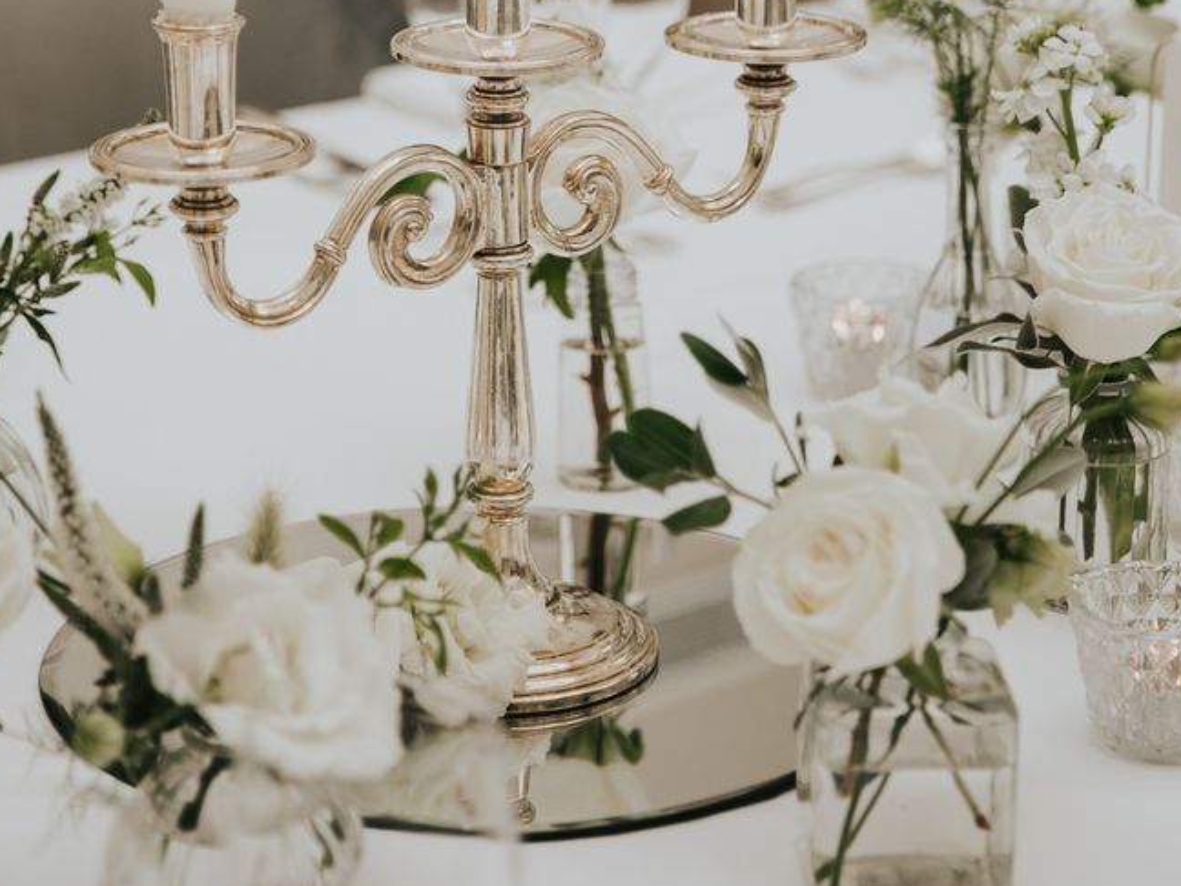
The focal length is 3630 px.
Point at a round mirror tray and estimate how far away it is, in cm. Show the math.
Position in the image: (615, 741)
Edges: (46, 659), (801, 697)
Span in pixels = sqrt((801 - 46)^2 + (697 - 659)^2) = 756 px
Actual span ≈ 27.6 cm
Distance from the camera = focal length * actual span / span in pixels = 3630 * 27.6 / 756 = 132.5 cm
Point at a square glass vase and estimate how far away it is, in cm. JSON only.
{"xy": [913, 792], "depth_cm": 117.4}
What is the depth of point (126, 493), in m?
1.574
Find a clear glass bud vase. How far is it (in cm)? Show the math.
Position in the image: (974, 272)
Edges: (963, 130), (985, 411)
Span in pixels = sqrt((985 - 963)^2 + (411 - 130)^2) = 282 px
Actual span ≈ 12.6 cm
Distance from the camera = focal length * actual span / span in pixels = 3630 * 12.6 / 282 = 162.2 cm
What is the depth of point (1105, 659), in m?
1.294
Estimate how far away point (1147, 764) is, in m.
1.307
